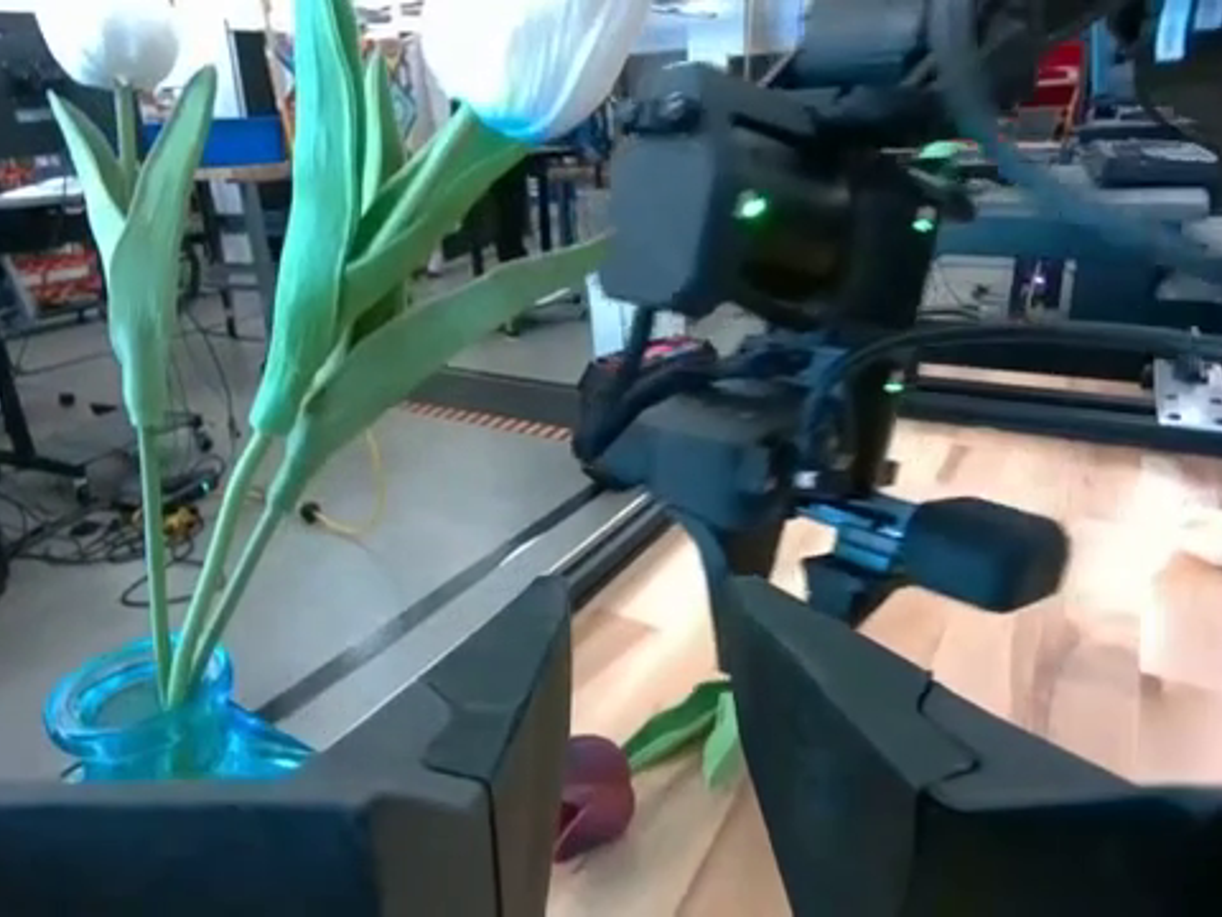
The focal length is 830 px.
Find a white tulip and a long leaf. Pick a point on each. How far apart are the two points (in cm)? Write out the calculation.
White tulip: at (523, 54), depth ≈ 12.9 cm
Long leaf: at (324, 215), depth ≈ 17.7 cm
Offset in the image plane ≈ 4.7 cm
Depth offset = 17.7 - 12.9 = 4.8 cm
Straight-line distance = sqrt(offset in the image plane^2 + depth offset^2) = sqrt(4.7^2 + 4.8^2) = 6.7 cm
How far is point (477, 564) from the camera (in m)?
2.247
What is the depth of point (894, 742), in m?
0.064
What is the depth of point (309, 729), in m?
1.648
